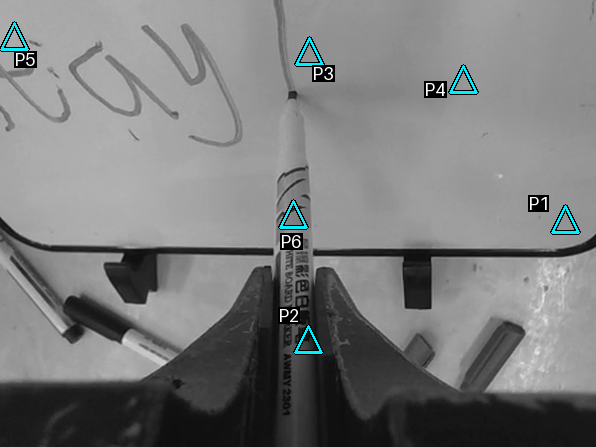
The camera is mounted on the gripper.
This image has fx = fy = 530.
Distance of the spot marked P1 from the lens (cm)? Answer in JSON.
{"estimate_cm": 20.8}
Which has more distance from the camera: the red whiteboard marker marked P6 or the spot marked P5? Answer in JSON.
{"estimate": "spot marked P5"}
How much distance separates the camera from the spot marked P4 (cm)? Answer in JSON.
{"estimate_cm": 16.2}
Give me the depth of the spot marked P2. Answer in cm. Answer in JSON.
{"estimate_cm": 10.5}
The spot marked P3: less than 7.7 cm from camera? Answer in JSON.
{"estimate": false}
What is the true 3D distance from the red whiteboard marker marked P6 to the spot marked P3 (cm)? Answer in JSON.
{"estimate_cm": 5.6}
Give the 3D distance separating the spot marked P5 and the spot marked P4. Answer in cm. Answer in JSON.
{"estimate_cm": 14.9}
